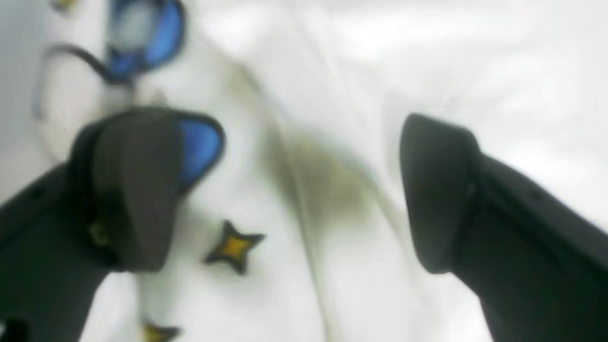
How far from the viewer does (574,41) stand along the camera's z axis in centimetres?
23.9

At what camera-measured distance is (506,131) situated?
0.233 metres

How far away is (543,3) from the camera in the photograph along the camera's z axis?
23.5cm

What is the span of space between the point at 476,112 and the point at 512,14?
6.3cm

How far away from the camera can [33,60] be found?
0.572 feet

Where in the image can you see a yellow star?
(233, 247)

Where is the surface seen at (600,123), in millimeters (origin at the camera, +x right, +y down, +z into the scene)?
(182, -30, 238)

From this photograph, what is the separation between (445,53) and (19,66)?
8.92 inches

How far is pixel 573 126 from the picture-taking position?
236mm

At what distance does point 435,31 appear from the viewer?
22.3cm

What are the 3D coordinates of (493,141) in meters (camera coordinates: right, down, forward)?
(0.113, -0.018, 0.231)

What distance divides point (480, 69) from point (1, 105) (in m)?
0.257

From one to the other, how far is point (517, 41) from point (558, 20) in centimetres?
3.3

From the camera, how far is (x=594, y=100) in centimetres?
23.9

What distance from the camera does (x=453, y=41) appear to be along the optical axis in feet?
0.739
